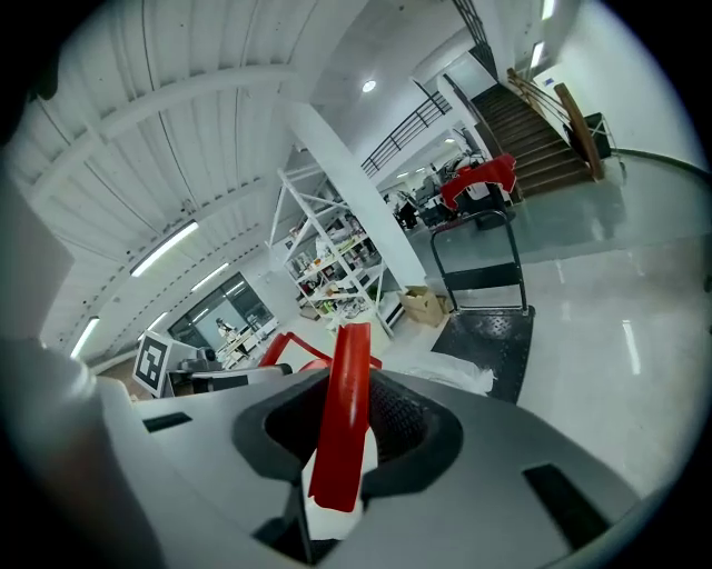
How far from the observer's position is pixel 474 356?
2.643 ft

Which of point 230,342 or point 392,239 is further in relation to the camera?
point 230,342

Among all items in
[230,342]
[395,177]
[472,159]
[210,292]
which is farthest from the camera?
[395,177]

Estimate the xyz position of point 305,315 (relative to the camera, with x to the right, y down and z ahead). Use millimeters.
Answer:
(-1369, 797, 4784)

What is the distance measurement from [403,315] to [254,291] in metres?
5.50

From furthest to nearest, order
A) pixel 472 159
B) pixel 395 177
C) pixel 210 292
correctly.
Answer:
1. pixel 395 177
2. pixel 210 292
3. pixel 472 159

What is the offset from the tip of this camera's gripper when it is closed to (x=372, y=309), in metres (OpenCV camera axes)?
(0.205, 0.163, 1.548)

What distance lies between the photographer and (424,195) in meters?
3.05

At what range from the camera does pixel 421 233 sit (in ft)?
12.35

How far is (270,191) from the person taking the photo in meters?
2.74

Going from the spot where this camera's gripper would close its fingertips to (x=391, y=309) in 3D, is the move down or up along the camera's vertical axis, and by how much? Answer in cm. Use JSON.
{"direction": "down", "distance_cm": 19.5}

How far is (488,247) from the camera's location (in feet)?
4.85

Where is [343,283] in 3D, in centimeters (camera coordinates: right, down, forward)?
(-9.6, -4.1, 177.8)

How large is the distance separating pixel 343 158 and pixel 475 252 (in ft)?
5.58

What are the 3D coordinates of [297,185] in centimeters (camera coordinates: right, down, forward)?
(-55.3, -104.5, 150.6)

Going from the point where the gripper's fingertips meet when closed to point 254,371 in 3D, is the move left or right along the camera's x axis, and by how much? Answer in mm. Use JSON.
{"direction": "left", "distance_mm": 99}

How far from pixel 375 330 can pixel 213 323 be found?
6.17 metres

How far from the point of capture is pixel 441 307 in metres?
1.48

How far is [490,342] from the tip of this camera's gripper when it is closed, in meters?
1.10

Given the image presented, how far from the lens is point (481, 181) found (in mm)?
1321

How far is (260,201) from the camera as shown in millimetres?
3015

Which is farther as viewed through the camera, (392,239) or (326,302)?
(326,302)

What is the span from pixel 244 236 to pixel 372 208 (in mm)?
3958

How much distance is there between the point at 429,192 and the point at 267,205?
3.38m

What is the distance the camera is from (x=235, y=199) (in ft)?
7.22

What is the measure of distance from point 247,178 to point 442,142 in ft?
23.71
